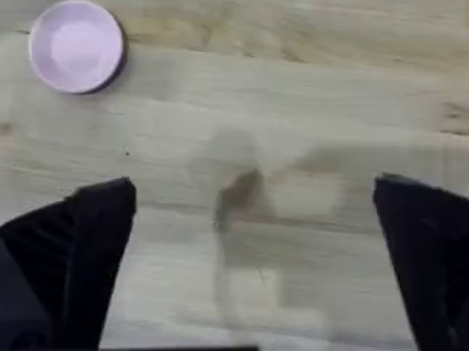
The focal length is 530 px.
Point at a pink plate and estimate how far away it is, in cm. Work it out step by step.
Pixel: (76, 33)
Endpoints: (29, 46), (123, 46)
Size in pixels = 123 - 29 = 94 px
Physical size ≈ 7.9 cm
Depth = focal length × physical size / size in pixels = 530 × 7.9 / 94 = 44.5 cm
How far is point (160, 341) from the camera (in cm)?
43.4
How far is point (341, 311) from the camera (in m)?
0.429
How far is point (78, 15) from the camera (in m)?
0.445
